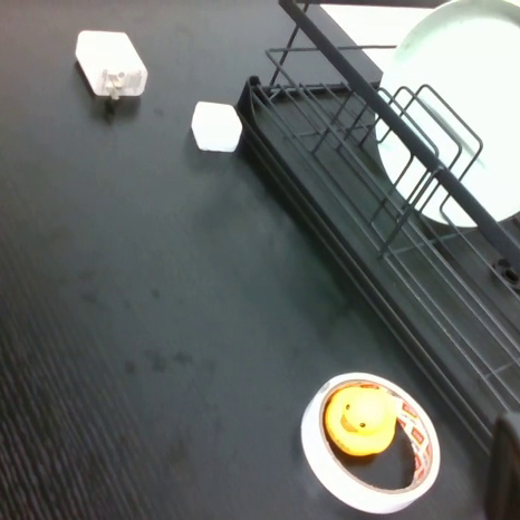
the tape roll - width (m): 0.091
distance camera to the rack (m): 0.601
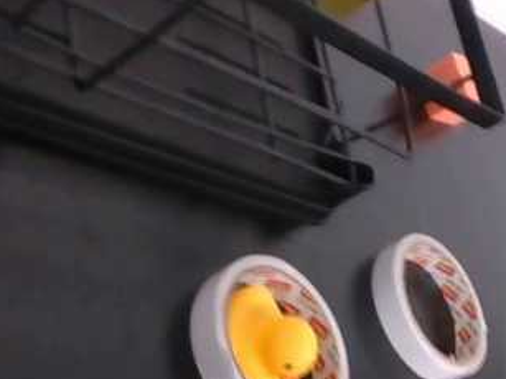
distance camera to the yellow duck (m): 0.481
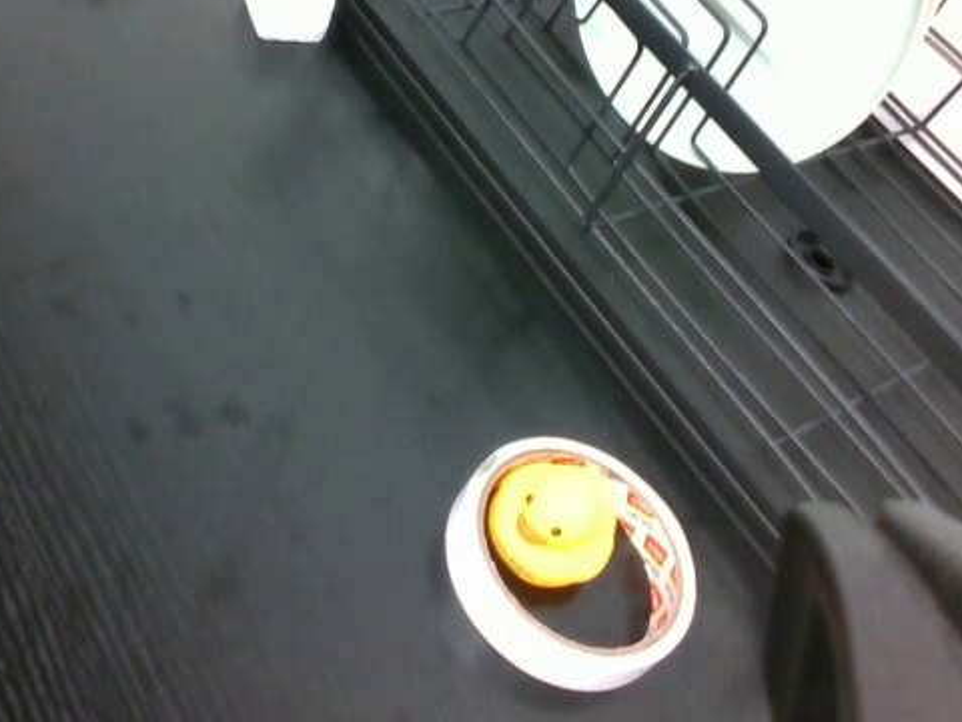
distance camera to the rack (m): 0.598
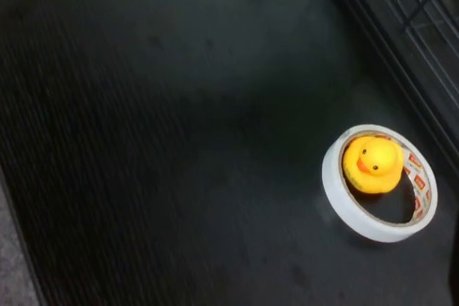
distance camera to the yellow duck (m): 0.436
